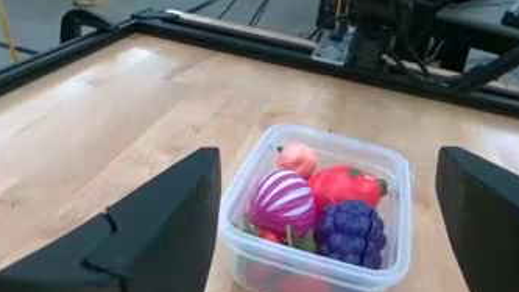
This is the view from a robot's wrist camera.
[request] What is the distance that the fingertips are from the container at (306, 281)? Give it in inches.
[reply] Around 8.5 inches, I'd say.
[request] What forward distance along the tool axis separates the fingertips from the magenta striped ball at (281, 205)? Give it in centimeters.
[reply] 20.4 centimeters from the fingertips.
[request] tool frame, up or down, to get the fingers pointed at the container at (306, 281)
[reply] To aim directly at the container at (306, 281), the end effector must shift, in its own frame, down.
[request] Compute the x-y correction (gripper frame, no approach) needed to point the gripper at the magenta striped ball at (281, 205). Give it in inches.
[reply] Move the gripper 0.6 inches to the left and 5.5 inches down.
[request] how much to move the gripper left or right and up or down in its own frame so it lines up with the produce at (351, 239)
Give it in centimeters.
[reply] In the gripper's own frame, pointing the fingers straight at the produce at (351, 239) calls for a shift of 3.2 centimeters to the right and 15.7 centimeters down.
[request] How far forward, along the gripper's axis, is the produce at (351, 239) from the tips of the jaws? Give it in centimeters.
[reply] The produce at (351, 239): 18.7 centimeters.
